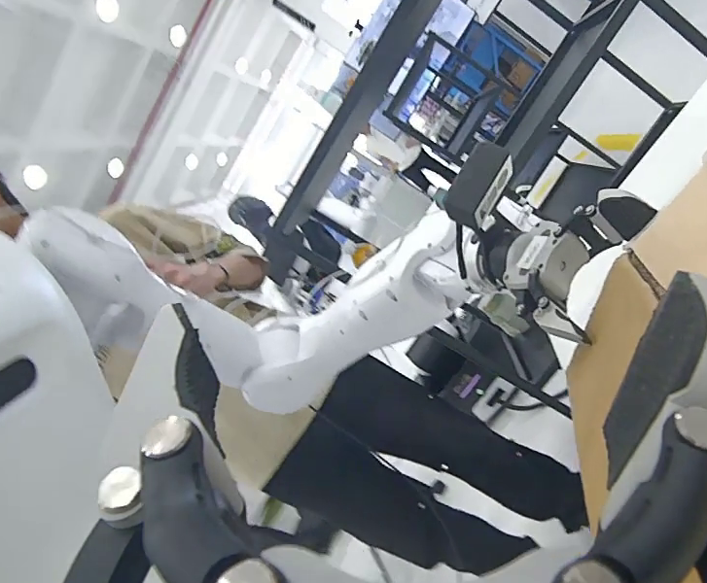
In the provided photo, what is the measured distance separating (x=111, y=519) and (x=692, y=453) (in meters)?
0.095

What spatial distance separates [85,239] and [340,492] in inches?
25.74

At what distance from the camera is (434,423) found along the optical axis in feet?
3.327

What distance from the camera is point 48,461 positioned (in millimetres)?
355

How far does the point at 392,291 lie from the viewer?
21.88 inches

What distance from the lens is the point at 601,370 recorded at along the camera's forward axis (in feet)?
1.022

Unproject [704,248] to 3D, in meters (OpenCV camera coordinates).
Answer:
(0.213, -0.022, 0.256)

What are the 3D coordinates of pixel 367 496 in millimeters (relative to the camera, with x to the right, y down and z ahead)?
(27, 409, 969)

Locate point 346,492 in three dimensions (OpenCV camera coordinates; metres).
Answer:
(-0.012, 0.394, 0.960)

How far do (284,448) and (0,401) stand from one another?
637 mm

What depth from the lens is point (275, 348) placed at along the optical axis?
0.655 meters

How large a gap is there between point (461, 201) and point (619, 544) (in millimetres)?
325

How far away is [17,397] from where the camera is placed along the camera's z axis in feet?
1.156

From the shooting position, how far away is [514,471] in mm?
1062

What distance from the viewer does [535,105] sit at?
100.1cm

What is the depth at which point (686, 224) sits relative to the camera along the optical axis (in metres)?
0.282
